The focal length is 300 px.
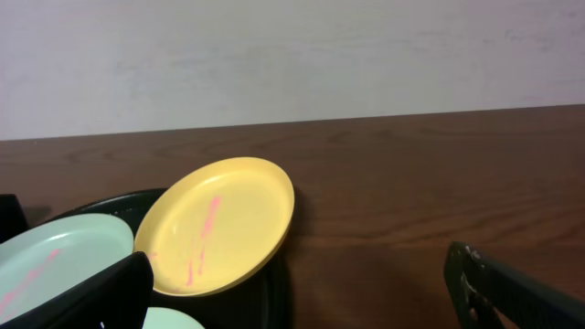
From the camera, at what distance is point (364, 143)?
52.1 centimetres

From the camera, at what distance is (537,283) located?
67 millimetres

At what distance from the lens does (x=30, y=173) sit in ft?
1.778

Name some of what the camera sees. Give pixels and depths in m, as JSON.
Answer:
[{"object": "yellow plate", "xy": [219, 224], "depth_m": 0.348}, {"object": "pale wall", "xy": [292, 56], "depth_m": 0.560}]

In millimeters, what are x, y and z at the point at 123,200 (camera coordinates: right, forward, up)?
(-227, 404, -51)

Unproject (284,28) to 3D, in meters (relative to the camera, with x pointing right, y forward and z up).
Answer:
(-0.009, 0.537, 0.245)

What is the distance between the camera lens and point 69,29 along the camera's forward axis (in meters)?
0.557

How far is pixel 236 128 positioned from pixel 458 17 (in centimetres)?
45.9

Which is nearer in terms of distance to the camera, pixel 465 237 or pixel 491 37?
pixel 465 237

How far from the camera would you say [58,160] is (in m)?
0.578

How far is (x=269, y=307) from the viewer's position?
0.259 m

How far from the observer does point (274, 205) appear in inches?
13.38

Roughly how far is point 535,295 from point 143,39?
64.9 centimetres

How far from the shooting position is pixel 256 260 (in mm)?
292

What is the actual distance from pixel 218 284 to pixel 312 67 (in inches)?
16.91

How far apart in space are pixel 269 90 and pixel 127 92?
0.978ft

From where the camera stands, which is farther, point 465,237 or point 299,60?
point 299,60

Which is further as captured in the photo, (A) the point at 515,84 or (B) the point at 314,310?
(A) the point at 515,84
